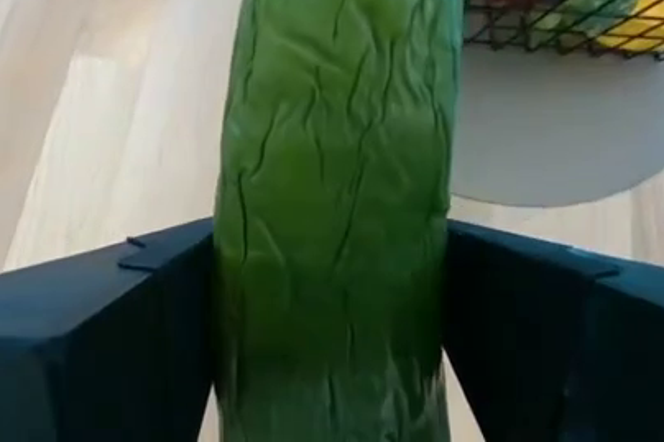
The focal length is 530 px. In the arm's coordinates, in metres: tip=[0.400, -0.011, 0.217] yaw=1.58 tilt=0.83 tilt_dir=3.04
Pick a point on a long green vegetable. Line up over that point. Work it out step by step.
Long green vegetable: pixel (339, 110)
Going straight down, the gripper lands at: (333, 245)
Offset right in the image ≈ -0.007 m
Offset up in the image ≈ 0.008 m
Image right, in the arm's axes = (cos(yaw), sin(yaw)) = (cos(1.58), sin(1.58)) = (-0.009, 1.000)
Image up, in the arm's axes = (-sin(yaw), cos(yaw)) = (-1.000, -0.009)
Move = offset right · image right + offset up · image up = -0.007 · (-0.009, 1.000) + 0.008 · (-1.000, -0.009) = (-0.008, -0.007) m
Goal = tip + move = (0.400, -0.011) + (-0.008, -0.007) = (0.392, -0.018) m
Distance to move = √((-0.008)² + (-0.007)²) = 0.011 m
Lined up before the move (within 0.02 m)? 0.011 < 0.02, so yes
